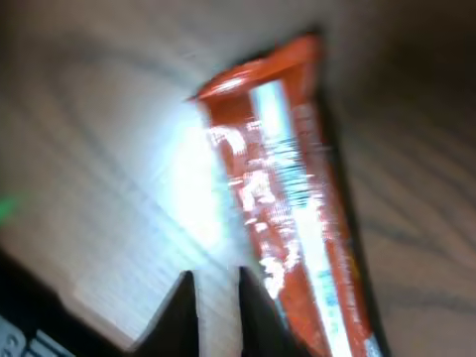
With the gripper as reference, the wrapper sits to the right.
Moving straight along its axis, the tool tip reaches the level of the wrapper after 7 cm.
